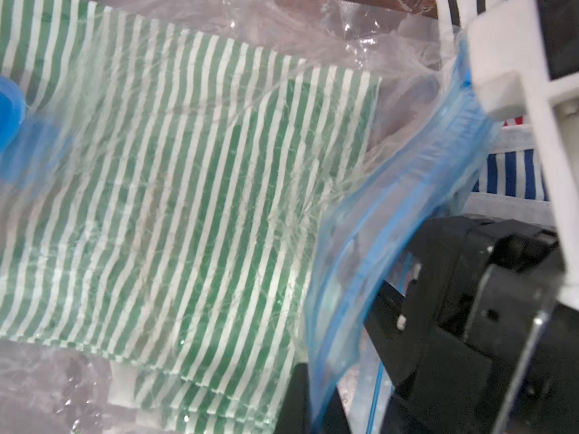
What is the depth value of the vacuum bag at 20,389? [millimetres] Format: JSON
Answer: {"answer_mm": 187}
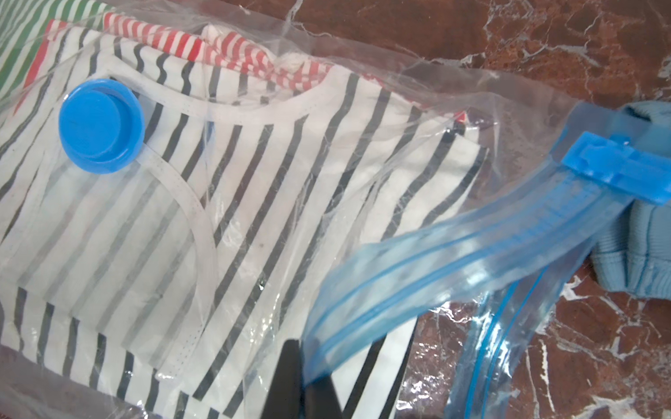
What is the depth value of the round blue valve cap at 101,127? [millimetres] Format: JSON
Answer: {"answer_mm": 146}
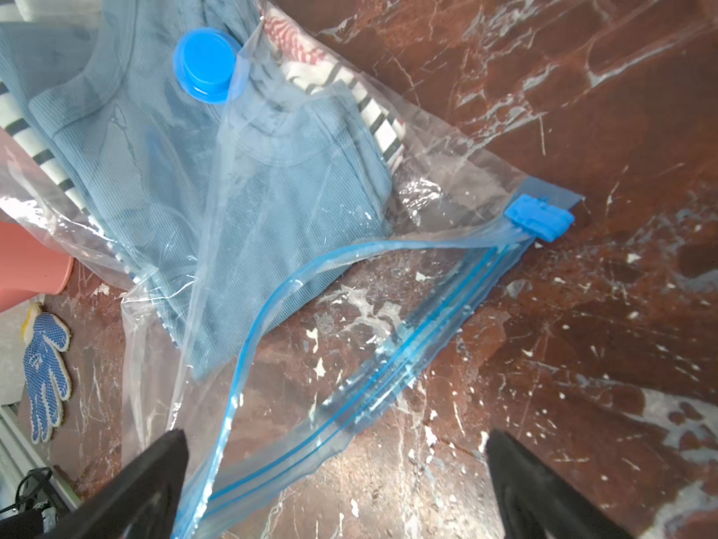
What is the depth value of the spot at pixel 211,126? [millimetres] Format: JSON
Answer: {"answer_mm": 217}
